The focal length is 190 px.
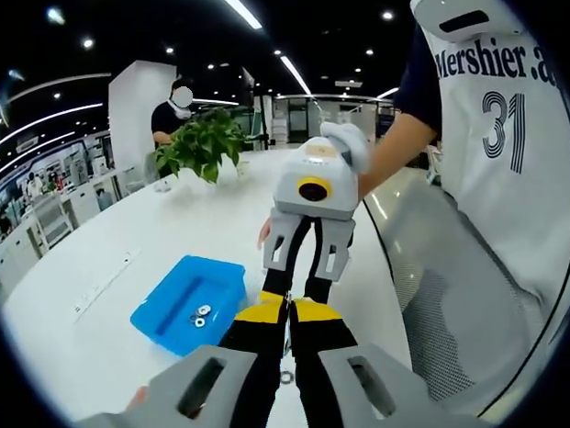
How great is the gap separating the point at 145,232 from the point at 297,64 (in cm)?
491.7

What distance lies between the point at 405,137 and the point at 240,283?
1.105 ft

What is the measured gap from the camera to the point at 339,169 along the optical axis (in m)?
0.142

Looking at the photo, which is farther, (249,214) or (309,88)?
(309,88)

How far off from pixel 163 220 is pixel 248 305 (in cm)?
45.3

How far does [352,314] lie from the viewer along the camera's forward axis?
0.247 meters

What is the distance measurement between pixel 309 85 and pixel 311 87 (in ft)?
0.263

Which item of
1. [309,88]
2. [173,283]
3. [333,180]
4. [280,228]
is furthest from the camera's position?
[309,88]

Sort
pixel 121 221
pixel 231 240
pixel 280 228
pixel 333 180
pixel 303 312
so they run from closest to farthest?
pixel 303 312 → pixel 333 180 → pixel 280 228 → pixel 231 240 → pixel 121 221

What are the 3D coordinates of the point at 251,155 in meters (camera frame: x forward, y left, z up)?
(1.579, 0.289, 0.496)

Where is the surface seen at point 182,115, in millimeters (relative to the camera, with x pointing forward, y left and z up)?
(1291, 854, 818)

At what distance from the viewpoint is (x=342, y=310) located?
0.839 ft

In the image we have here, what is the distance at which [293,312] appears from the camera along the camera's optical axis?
3.95 inches

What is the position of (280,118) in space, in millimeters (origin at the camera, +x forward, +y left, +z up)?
(5356, 140, 2903)

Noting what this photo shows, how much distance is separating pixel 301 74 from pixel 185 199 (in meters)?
5.233

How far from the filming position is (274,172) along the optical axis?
100.8cm

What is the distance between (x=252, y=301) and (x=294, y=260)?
152 millimetres

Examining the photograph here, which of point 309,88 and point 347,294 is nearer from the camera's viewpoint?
point 347,294

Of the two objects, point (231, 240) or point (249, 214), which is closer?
point (231, 240)

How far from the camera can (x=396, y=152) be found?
24.4cm

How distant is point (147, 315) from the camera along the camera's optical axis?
0.199 m

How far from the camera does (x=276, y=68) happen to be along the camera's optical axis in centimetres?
379.8

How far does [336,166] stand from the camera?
141mm
